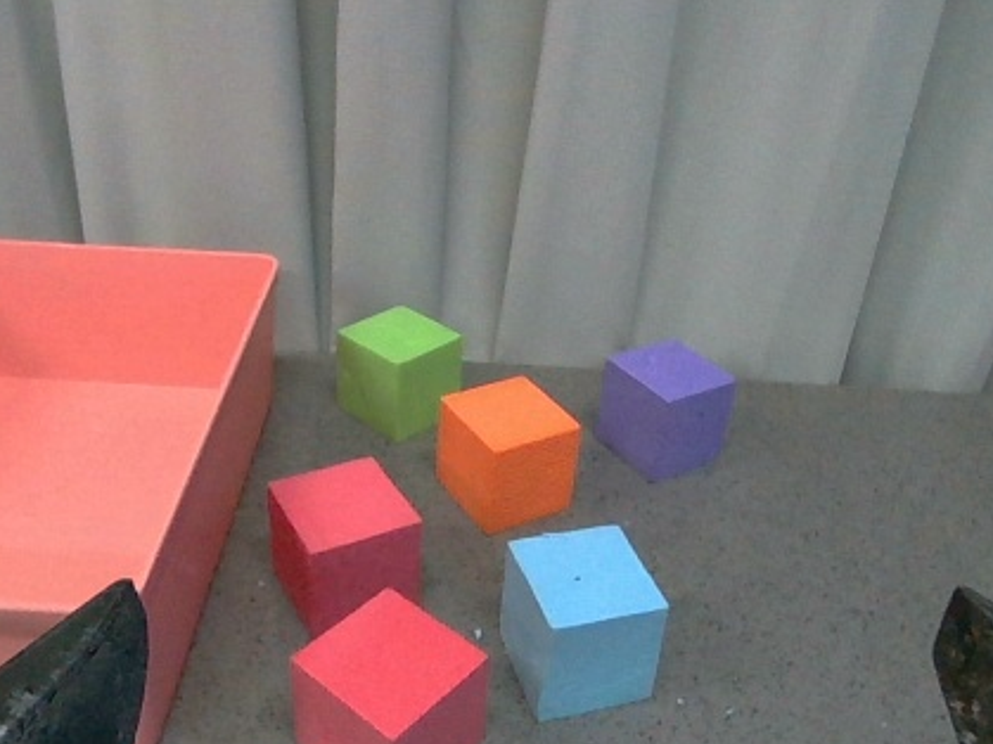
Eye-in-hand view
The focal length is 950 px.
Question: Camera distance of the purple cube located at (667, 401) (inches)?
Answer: 22.5 in.

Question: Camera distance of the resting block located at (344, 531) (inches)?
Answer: 17.9 in.

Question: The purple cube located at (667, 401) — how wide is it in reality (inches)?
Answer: 3.3 in.

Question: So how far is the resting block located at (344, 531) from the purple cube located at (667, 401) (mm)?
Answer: 227 mm.

